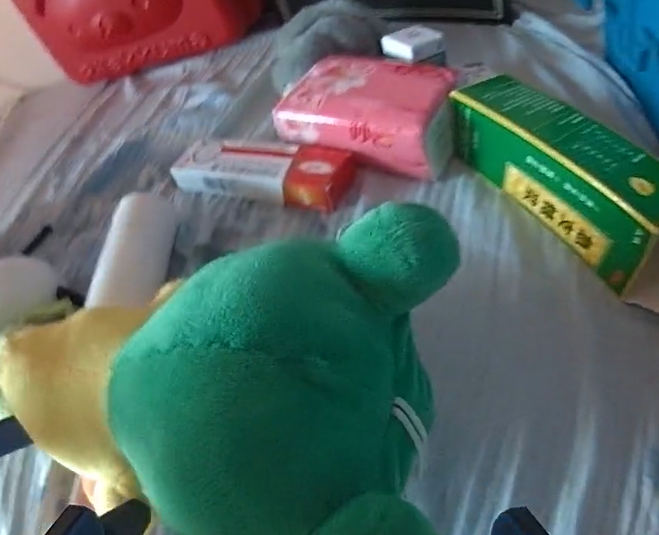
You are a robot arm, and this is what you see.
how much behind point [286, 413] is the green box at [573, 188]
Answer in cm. 11.4 cm
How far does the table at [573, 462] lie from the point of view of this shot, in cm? 17.1 cm
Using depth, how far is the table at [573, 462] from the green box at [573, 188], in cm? 14.0 cm
